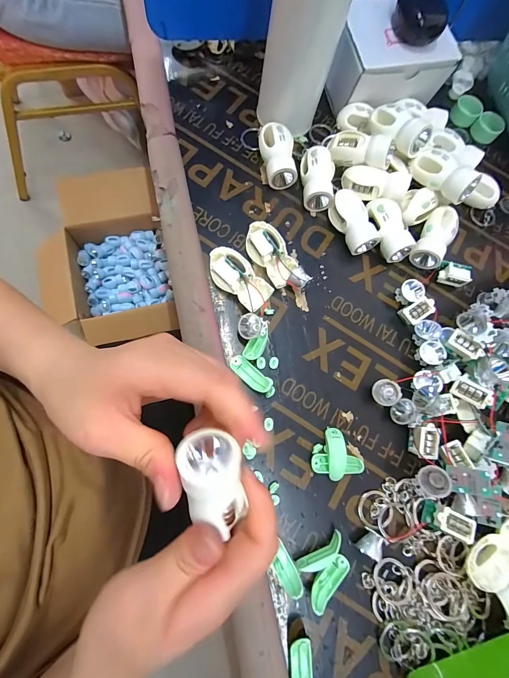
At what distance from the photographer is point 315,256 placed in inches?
12.19

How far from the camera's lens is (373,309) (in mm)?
303

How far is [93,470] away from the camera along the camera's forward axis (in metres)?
0.276

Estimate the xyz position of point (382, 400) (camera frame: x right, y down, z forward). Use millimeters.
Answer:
(113, 54, 264)

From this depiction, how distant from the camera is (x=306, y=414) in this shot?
269 millimetres

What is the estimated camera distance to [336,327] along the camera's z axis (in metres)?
0.294

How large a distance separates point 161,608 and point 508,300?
34.5 centimetres

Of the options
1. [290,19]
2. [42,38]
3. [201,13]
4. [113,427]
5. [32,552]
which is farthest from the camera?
[42,38]

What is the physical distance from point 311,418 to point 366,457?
2.31 inches

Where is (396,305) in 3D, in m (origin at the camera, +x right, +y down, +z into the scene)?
(0.146, -0.034, 0.308)

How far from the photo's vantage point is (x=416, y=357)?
0.965 feet

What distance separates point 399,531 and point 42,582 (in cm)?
29.3

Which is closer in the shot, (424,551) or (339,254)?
(424,551)

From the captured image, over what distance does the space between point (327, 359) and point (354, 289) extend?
0.265ft

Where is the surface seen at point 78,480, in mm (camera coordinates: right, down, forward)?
(-158, 127, 269)

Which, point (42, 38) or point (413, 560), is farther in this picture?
point (42, 38)

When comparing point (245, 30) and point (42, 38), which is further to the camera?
point (42, 38)

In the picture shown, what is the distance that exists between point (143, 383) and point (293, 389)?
158 mm

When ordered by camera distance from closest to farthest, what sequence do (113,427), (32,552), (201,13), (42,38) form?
(113,427)
(32,552)
(201,13)
(42,38)

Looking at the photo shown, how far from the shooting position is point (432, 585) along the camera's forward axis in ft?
0.792

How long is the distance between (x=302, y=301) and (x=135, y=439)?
201 millimetres

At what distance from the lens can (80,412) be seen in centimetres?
15.2

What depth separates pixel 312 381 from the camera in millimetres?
277
